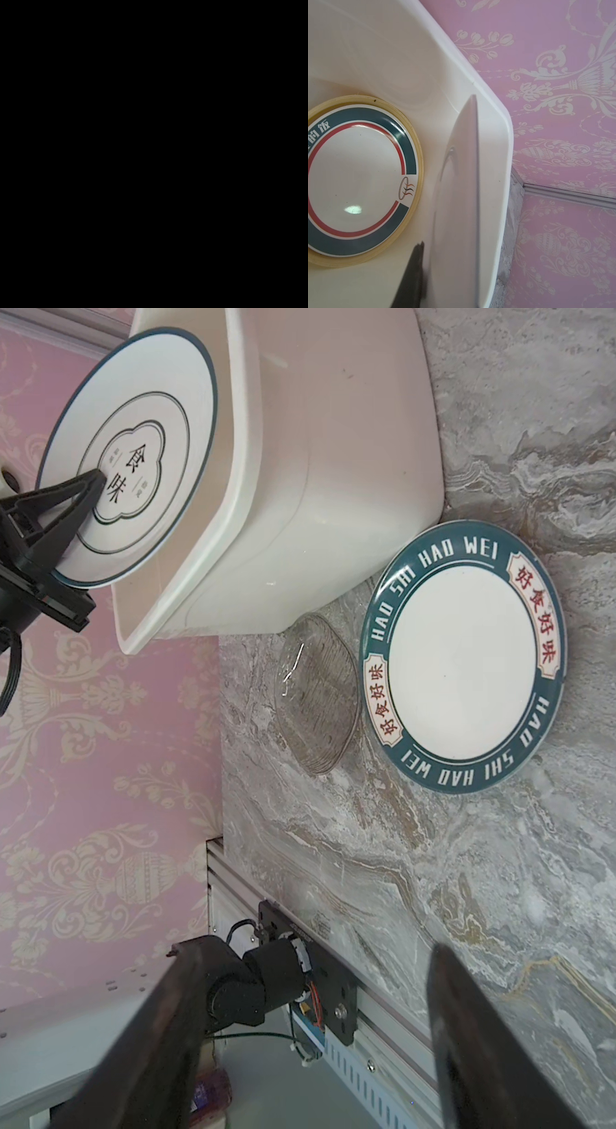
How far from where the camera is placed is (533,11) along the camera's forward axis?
29.2 cm

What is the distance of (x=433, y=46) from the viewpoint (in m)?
0.14

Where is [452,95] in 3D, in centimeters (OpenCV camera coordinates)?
(-1.2, -6.0, 20.1)

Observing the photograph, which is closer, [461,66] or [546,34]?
[461,66]

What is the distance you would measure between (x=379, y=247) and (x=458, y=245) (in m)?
0.23

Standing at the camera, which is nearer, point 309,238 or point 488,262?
point 309,238

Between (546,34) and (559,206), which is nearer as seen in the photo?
(546,34)

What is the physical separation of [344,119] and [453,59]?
0.14m

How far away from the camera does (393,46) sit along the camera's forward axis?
0.452 ft

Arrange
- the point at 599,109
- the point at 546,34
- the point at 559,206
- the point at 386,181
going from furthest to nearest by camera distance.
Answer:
1. the point at 559,206
2. the point at 599,109
3. the point at 546,34
4. the point at 386,181

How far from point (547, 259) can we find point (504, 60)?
0.77m

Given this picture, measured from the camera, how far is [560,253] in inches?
31.94

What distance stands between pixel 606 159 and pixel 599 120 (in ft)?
0.58

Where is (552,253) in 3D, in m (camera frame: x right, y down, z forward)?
(0.356, 0.374, 0.822)

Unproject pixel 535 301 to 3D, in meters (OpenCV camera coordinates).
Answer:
(0.272, 0.531, 0.780)

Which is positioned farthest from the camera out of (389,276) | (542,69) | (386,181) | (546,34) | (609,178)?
(609,178)

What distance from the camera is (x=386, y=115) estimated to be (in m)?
0.24

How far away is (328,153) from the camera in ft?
0.63

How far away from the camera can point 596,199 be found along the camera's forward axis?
2.687ft

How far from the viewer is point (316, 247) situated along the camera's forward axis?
0.18 metres

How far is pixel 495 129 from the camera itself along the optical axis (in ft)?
0.82

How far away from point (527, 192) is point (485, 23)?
30.66 inches

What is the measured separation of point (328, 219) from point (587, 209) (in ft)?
3.02
